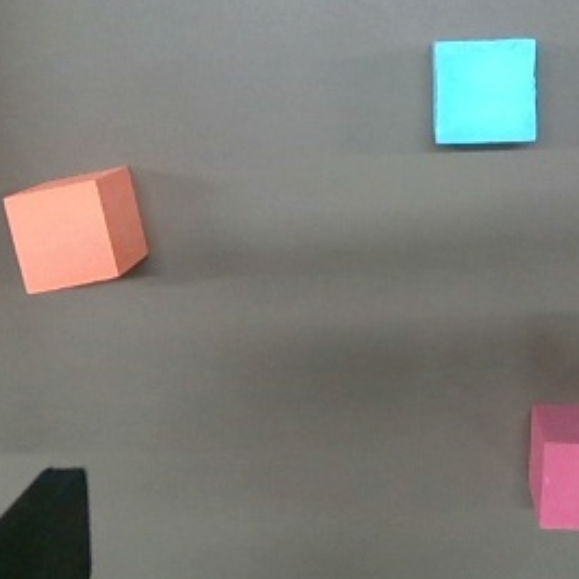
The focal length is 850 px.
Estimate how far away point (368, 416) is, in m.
0.589
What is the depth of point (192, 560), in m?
0.609
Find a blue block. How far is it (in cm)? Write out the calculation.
Position in the image: (484, 90)
Edges: (484, 40), (484, 146)
Apparent size = 146 - 40 = 106 px
Actual size ≈ 6.3 cm
Depth = focal length * actual size / apparent size = 850 * 6.3 / 106 = 50.5 cm
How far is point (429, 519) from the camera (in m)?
0.599
